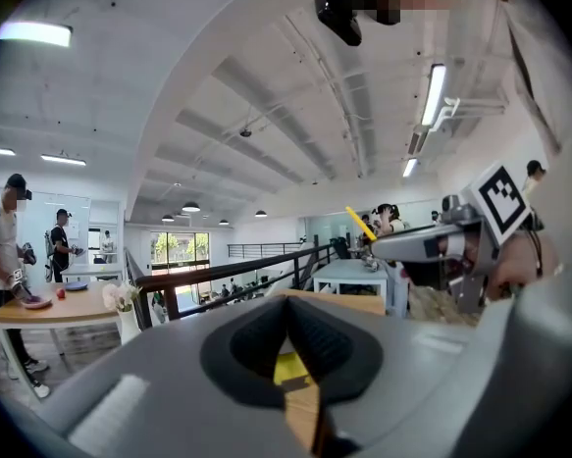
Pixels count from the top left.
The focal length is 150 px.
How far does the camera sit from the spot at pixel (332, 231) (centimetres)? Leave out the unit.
630.0
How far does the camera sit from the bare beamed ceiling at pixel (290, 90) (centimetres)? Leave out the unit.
195.0
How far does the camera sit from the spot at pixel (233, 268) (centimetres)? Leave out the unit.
101.1
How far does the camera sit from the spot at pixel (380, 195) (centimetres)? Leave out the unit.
492.2
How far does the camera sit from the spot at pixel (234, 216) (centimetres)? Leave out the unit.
771.2
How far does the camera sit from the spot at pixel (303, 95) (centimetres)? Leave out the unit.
206.2
